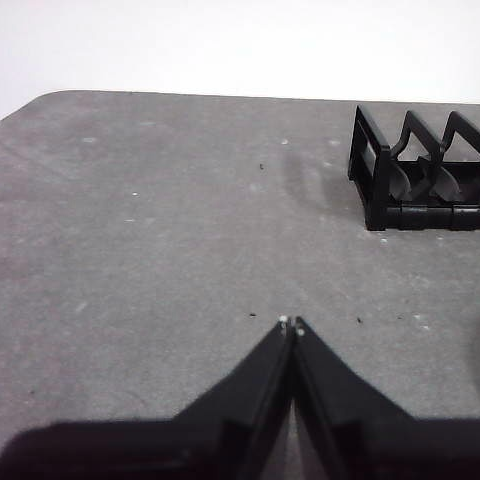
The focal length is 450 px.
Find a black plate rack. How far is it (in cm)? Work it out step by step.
Position in the image: (425, 192)
Edges: (475, 228), (476, 127)
Apparent span = sqrt((476 - 475)**2 + (228 - 127)**2) = 101 px
True span ~ 9.4 cm
Depth = focal length * true span / apparent span = 450 * 9.4 / 101 = 41.9 cm
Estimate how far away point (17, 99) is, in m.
0.727
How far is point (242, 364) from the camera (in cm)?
9.9
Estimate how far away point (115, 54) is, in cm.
70.2
